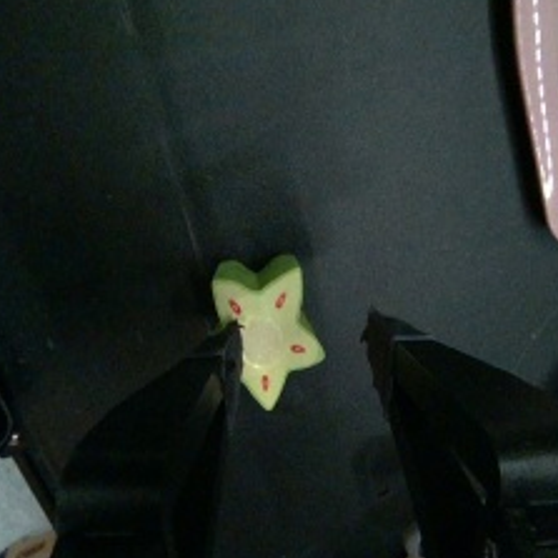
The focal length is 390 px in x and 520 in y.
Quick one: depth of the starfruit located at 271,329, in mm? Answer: About 149mm.
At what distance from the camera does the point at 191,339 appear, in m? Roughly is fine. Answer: About 0.17m.
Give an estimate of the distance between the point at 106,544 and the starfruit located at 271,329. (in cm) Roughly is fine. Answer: About 9cm.
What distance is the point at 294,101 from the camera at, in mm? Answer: About 149mm.
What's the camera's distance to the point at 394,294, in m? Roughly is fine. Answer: About 0.17m.
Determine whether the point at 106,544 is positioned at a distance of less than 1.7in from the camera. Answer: No.
